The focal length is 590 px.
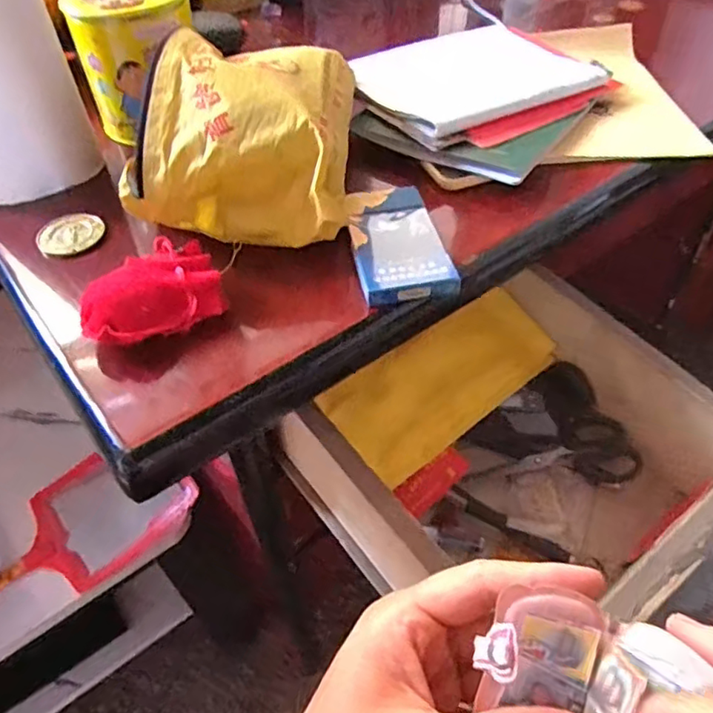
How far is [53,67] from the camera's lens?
0.406 metres

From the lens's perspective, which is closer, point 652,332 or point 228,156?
point 228,156

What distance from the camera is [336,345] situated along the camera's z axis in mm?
343

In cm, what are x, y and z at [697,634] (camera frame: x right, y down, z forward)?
(12.3, 10.0, 21.3)

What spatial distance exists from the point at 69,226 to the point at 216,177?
12.9 centimetres

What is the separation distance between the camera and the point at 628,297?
1094 millimetres

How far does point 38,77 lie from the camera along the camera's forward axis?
1.310ft

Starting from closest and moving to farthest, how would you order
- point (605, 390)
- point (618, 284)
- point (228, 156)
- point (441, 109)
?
point (228, 156)
point (441, 109)
point (605, 390)
point (618, 284)

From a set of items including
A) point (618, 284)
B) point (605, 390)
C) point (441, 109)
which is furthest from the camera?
point (618, 284)

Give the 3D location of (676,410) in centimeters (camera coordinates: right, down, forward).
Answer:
(24.2, 4.1, 44.8)

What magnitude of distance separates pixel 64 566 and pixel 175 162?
18.10 inches

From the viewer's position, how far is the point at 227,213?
0.365m

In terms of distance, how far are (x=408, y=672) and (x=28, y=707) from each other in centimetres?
78.5

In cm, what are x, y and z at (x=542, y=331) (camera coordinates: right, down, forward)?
(16.3, -2.2, 51.7)

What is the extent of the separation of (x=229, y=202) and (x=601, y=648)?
0.298 metres

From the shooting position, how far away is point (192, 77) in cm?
34.9

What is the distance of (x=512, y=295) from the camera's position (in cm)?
51.9

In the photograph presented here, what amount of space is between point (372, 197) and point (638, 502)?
322mm

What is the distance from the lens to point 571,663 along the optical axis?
225 millimetres

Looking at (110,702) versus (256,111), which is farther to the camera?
(110,702)

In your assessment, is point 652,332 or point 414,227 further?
point 652,332

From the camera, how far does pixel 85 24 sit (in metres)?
0.425

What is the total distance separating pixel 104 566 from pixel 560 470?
0.451 meters
